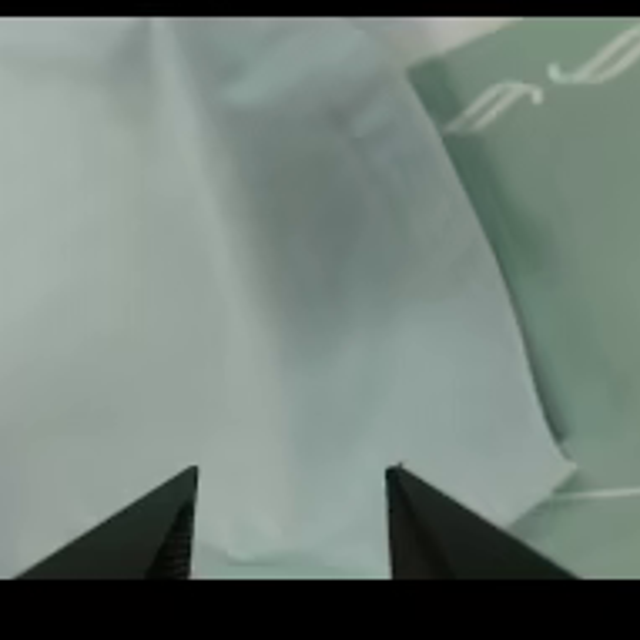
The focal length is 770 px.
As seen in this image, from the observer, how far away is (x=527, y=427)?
0.220 metres

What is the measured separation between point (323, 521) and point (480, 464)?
68 millimetres

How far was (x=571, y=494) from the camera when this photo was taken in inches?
8.62

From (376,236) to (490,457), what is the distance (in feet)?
0.241

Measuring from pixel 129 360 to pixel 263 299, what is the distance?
76mm

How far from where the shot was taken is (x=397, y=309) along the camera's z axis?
23.4cm

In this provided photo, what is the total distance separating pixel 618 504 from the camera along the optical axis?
0.697 feet

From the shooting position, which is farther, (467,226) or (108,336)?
(108,336)

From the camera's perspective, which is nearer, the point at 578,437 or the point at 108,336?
the point at 578,437

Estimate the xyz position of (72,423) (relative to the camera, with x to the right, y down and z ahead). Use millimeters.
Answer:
(-108, 45, 328)

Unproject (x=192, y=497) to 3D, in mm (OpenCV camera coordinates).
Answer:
(-30, 42, 178)

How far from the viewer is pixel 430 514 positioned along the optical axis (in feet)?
0.528

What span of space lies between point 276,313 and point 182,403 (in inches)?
2.46

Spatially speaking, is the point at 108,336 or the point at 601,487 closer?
the point at 601,487

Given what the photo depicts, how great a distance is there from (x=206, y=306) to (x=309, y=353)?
4.4 centimetres

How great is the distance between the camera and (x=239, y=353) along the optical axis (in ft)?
0.879

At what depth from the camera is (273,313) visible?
0.256 m

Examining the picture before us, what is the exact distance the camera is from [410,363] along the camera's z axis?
236 mm

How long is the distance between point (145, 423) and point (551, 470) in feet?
0.524

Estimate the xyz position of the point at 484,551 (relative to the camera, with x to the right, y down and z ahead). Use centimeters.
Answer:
(3.0, 4.3, 14.2)

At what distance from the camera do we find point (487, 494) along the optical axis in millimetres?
230
